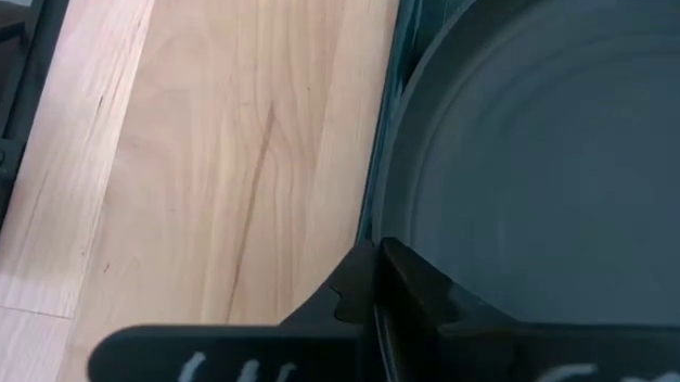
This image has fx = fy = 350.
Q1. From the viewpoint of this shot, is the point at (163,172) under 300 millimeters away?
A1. yes

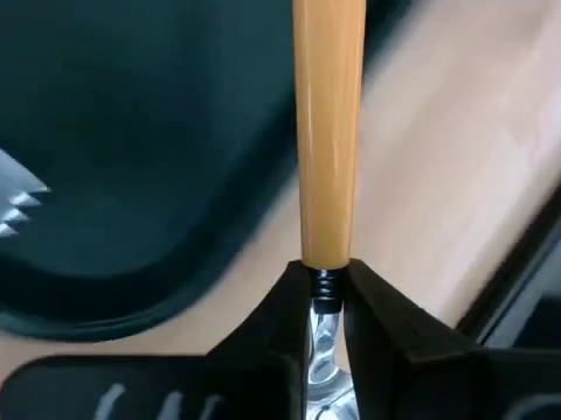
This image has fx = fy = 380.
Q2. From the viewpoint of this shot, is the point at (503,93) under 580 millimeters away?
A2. yes

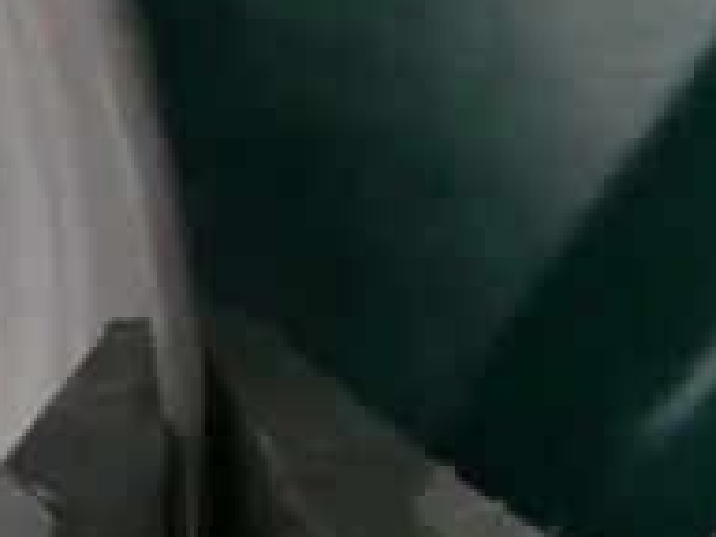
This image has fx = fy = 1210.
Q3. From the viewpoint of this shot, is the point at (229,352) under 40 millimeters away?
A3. no

